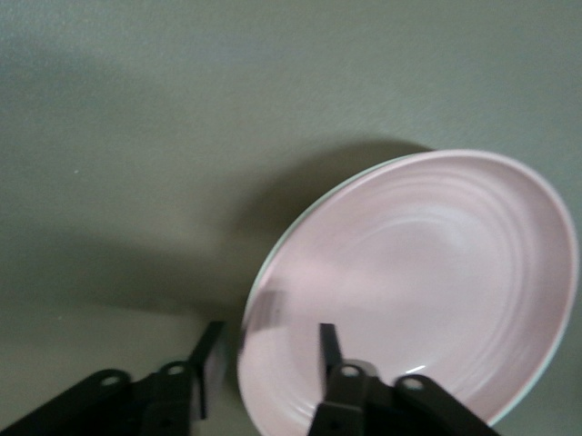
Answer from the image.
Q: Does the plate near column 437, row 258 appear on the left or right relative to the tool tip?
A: right
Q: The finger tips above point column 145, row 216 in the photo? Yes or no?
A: no
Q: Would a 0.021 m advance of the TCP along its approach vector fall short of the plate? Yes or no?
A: yes
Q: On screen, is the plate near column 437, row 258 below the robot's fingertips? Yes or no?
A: no
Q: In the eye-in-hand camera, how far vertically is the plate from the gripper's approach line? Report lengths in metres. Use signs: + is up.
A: 0.039
